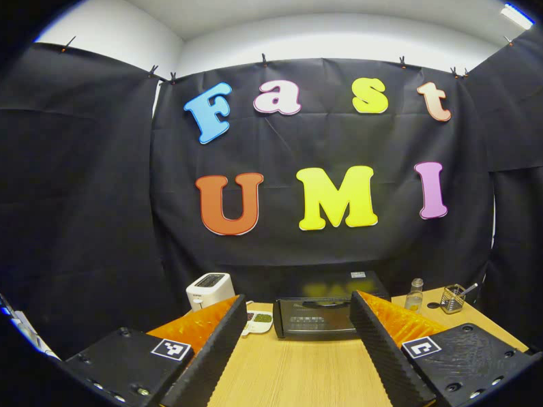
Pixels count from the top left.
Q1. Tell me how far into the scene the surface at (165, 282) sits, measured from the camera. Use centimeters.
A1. 86.2 centimeters

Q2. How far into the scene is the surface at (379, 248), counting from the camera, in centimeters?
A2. 78.8 centimeters

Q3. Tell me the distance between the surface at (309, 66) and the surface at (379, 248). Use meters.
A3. 1.032 meters

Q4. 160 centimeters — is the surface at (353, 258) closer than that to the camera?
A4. yes

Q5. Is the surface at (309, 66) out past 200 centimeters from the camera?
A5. no

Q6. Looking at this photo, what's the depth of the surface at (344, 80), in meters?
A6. 0.848 meters

